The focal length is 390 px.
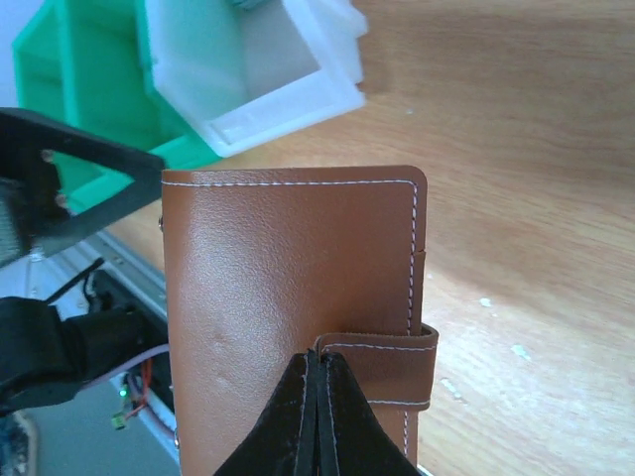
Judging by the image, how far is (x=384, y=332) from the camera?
97mm

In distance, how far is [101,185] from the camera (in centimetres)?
37.1

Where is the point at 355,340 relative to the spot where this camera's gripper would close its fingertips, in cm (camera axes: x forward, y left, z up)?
(-0.1, -0.9, 0.8)

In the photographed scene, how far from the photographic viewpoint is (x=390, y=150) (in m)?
0.24

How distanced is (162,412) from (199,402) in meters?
0.32

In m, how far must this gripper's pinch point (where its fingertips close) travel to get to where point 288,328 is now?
0.01

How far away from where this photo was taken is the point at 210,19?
0.28m

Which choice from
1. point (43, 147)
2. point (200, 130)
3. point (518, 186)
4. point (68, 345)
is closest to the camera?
point (43, 147)

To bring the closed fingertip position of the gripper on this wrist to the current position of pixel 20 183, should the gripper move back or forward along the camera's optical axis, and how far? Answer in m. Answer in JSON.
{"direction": "forward", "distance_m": 0.066}

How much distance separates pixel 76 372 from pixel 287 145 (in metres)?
0.27

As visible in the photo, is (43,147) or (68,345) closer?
(43,147)

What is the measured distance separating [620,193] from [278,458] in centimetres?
19.5

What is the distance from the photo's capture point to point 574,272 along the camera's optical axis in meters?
0.19

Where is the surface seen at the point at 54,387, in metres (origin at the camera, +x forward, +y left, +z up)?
(0.313, 0.211, -0.123)

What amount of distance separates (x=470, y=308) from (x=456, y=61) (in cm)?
13.8

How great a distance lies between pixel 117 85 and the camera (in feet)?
1.14

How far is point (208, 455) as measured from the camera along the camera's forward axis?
4.51 inches

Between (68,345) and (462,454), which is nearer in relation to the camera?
(462,454)

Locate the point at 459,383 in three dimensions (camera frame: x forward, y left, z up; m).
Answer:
(0.222, -0.083, -0.085)

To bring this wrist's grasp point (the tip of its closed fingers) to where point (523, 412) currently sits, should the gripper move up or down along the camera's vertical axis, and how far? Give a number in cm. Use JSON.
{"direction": "down", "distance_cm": 5.9}

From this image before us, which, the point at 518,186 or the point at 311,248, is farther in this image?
the point at 518,186

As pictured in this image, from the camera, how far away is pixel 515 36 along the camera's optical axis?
7.79 inches

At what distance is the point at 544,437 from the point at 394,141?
0.591 ft

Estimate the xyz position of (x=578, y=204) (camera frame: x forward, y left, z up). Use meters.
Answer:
(0.184, -0.126, 0.014)

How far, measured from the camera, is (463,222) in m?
0.22

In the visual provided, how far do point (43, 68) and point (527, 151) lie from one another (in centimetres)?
46.0

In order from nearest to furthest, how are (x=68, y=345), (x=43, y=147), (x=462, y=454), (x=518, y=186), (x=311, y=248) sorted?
(x=311, y=248) → (x=43, y=147) → (x=518, y=186) → (x=462, y=454) → (x=68, y=345)
